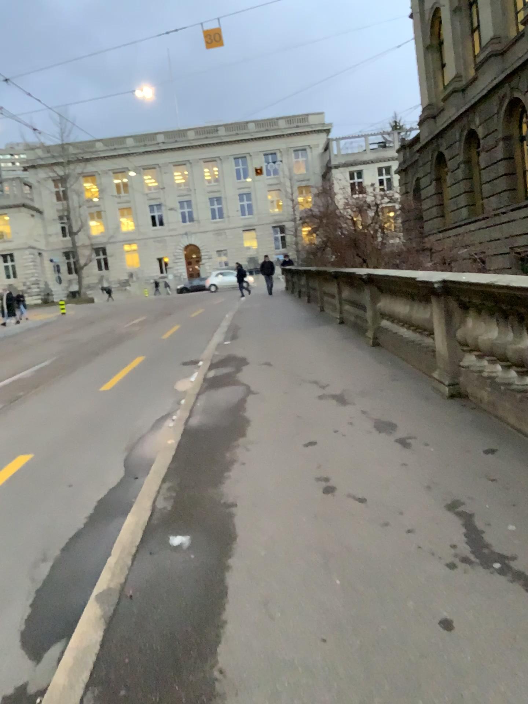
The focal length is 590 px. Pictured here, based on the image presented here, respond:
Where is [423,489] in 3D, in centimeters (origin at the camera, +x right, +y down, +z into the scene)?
(92, 83, 338)

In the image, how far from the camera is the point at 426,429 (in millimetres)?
4402

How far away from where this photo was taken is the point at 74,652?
95.0 inches

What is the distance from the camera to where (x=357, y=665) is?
2.09m

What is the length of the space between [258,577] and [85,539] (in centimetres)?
139

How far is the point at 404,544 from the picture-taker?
2.82m

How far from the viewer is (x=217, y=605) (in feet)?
8.44

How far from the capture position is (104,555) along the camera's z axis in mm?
3338

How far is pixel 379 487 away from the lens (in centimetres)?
351

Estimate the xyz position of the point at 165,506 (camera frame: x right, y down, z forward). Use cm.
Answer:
(-62, 102, 373)

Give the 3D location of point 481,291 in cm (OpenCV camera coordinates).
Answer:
(173, -42, 465)

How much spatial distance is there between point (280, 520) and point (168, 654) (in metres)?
1.12

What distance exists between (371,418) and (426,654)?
2840mm

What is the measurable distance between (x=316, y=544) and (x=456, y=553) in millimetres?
676

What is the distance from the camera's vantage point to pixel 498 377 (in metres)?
4.44

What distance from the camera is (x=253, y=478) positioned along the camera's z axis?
3.96 metres
